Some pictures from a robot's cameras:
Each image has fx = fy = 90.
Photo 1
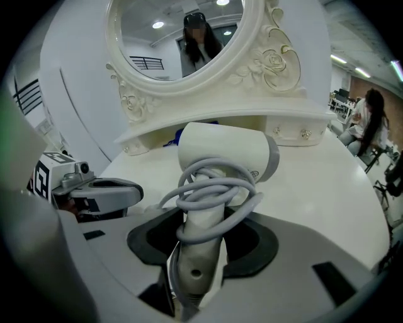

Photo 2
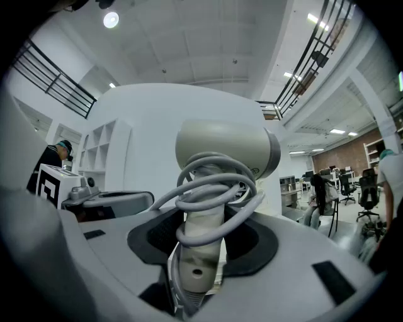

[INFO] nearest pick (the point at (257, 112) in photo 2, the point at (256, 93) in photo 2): The point at (257, 112) in photo 2.
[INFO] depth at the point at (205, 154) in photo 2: 0.105 m.
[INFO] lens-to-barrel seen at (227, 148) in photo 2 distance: 0.104 m.
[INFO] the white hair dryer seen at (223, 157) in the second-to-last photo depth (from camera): 0.094 m.
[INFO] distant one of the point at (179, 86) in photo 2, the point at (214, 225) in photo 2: The point at (179, 86) in photo 2.
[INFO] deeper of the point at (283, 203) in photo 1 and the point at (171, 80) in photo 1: The point at (171, 80) in photo 1.
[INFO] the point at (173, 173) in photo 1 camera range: 0.224 m.
